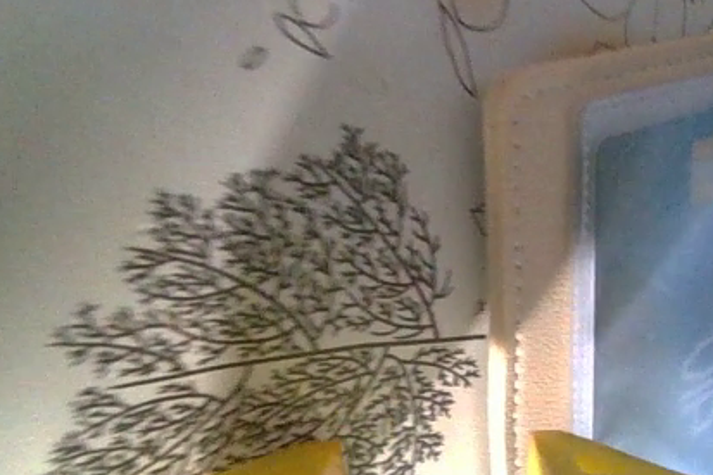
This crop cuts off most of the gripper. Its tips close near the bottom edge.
How far away along the pointing direction is the card holder at column 536, row 240 from the gripper fingertips? Answer in a sentence.
Counting only the direction the gripper points, the card holder at column 536, row 240 is ahead of the jaw tips by 0.016 m.
Move the end effector until it points at the card holder at column 536, row 240 — how far in each direction, sideways and vertical? Answer in a sentence.
Before approaching the card holder at column 536, row 240, the arm must first move 0.014 m to the right and 0.028 m up.
how far left-right is the blue credit card at column 651, row 256 relative to the hand
Answer in a sentence.
The lateral move that lines the hand up with the blue credit card at column 651, row 256 is 0.036 m to the right.
vertical offset of the blue credit card at column 651, row 256 from the tool axis in the end effector's frame? Answer in a sentence.
In tool coordinates, the vertical delta from the gripper's pointing axis to the blue credit card at column 651, row 256 is 0.019 m up.
